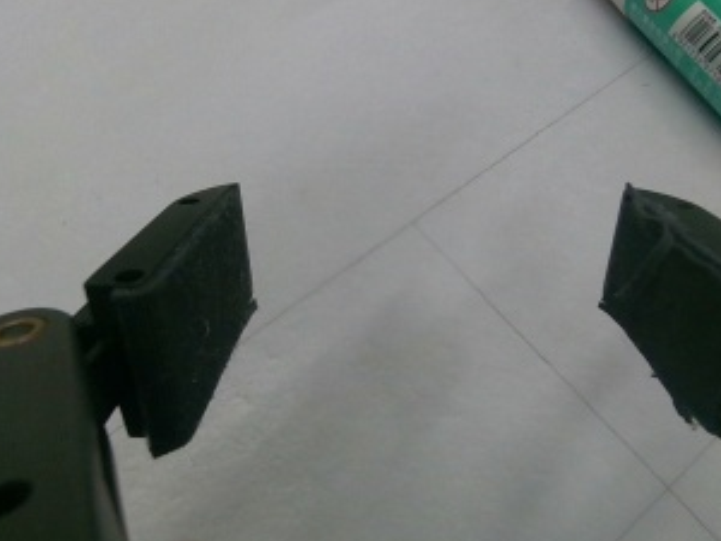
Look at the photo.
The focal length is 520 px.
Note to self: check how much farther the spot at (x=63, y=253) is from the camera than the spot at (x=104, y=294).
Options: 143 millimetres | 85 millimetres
85 millimetres
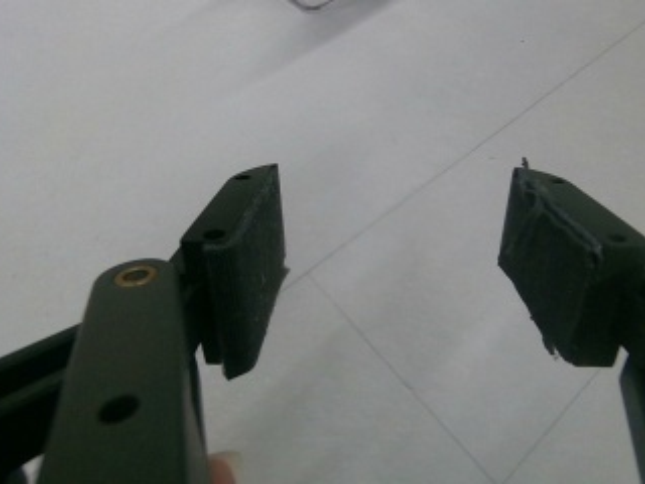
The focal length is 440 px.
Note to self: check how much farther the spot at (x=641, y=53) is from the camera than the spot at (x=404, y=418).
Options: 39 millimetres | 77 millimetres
77 millimetres
